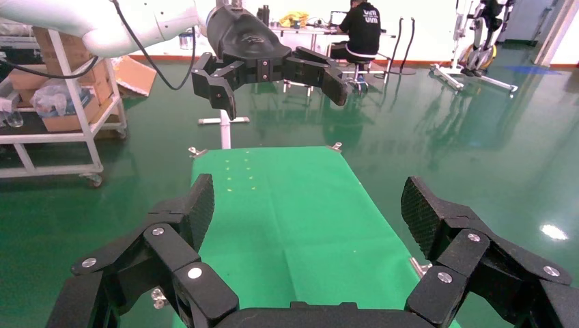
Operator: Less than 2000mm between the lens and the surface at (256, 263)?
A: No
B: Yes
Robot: B
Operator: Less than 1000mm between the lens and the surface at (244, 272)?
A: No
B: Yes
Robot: B
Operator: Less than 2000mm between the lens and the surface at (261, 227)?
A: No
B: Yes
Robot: B
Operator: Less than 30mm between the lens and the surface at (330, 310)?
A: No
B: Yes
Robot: A
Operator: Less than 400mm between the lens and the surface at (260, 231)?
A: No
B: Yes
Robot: A
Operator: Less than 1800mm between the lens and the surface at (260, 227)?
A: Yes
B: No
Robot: A
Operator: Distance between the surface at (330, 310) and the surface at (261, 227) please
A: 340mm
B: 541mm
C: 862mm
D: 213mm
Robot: C
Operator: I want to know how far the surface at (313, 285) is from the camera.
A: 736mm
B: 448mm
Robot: A
